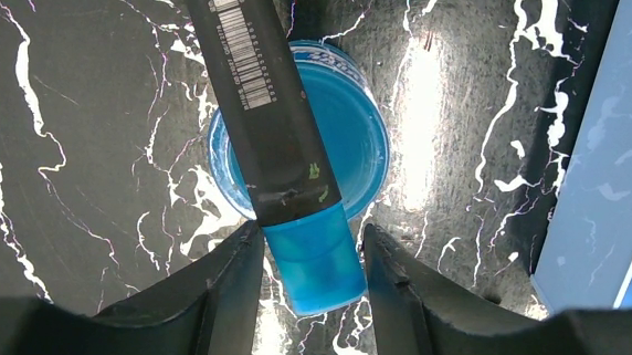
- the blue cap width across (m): 0.025
